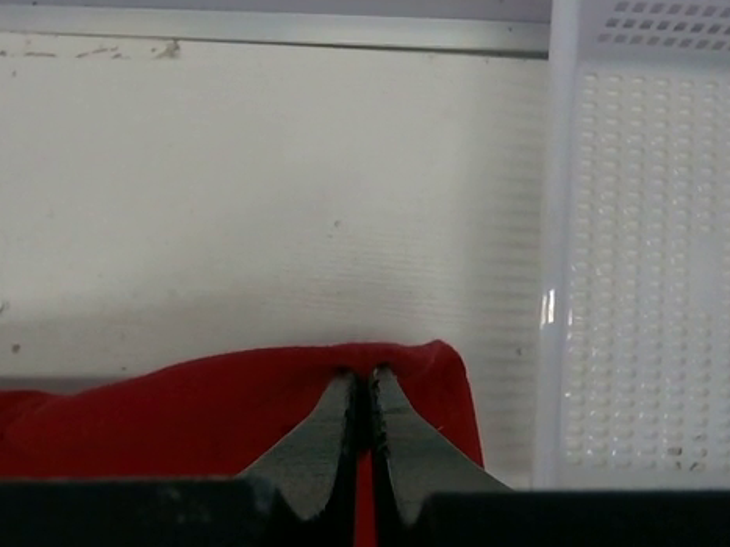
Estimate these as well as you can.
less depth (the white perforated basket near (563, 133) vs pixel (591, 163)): The white perforated basket near (563, 133).
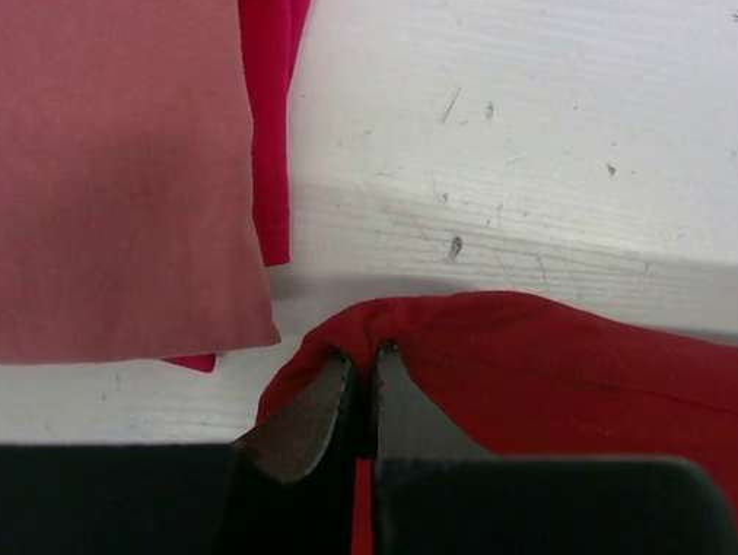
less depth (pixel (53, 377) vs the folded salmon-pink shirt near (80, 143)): The folded salmon-pink shirt near (80, 143).
